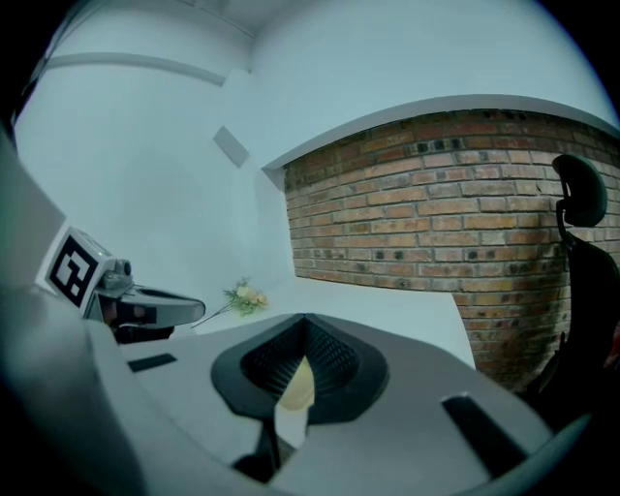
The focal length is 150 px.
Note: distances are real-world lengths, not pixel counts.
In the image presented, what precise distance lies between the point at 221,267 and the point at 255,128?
2.629 feet

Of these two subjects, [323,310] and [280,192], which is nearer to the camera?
[323,310]

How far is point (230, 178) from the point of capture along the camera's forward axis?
0.737 meters

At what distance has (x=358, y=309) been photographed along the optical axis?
47.1 cm

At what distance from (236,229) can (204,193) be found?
25.8 cm

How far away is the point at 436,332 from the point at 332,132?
2.447ft

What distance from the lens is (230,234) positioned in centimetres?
74.5

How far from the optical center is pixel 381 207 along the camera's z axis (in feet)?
1.814

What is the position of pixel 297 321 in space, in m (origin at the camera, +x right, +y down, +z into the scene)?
(-0.009, 0.053, 0.097)

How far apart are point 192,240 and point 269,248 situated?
397 millimetres

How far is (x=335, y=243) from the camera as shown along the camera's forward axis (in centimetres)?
70.1

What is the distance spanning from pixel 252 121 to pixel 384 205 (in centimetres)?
85.6

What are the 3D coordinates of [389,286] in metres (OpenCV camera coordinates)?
(0.341, 0.172, 0.571)

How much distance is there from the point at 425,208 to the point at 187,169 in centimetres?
107.5

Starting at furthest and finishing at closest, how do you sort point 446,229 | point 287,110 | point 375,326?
point 287,110, point 446,229, point 375,326

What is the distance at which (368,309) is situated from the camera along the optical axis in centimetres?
45.8

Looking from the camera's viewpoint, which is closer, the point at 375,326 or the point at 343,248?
the point at 375,326

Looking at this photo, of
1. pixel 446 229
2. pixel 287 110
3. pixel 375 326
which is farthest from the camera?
pixel 287 110

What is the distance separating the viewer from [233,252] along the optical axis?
759 millimetres

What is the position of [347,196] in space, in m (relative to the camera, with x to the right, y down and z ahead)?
(0.167, -0.225, 0.631)

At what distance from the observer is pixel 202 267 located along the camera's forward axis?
633 mm

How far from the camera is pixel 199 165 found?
1.961ft

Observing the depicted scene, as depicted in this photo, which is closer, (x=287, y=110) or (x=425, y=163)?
(x=425, y=163)
